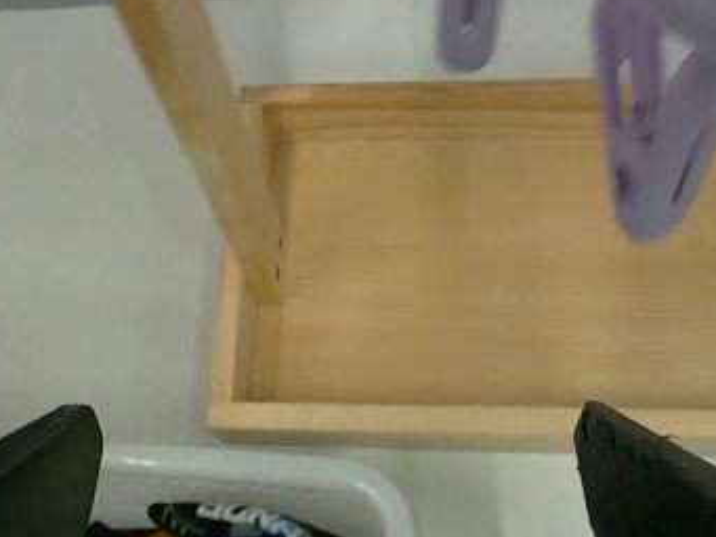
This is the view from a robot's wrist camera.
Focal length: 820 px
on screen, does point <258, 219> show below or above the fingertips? above
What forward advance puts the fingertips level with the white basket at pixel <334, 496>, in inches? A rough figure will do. 5 in
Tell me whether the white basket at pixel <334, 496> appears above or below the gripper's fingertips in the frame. below
